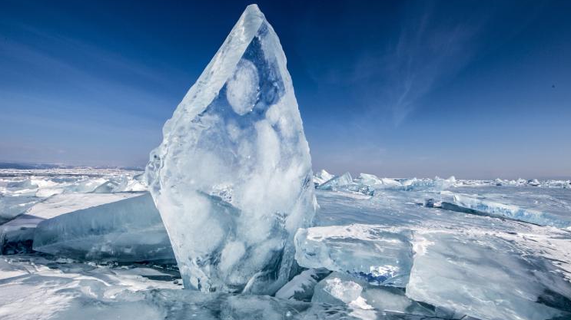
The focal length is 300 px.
Which one is less deep in the scene, the spot at pixel (200, 135) or the spot at pixel (144, 218)? The spot at pixel (200, 135)
I want to know how far the large ice shard located at (236, 168) is from the camera. (Unit: metres) No need to be exact. ~1.2 m
Roughly how far is the spot at pixel (260, 89) from the large ice shard located at (236, 168) in the actual scene? (Unit: metres) No need to be exact. ~0.4 m
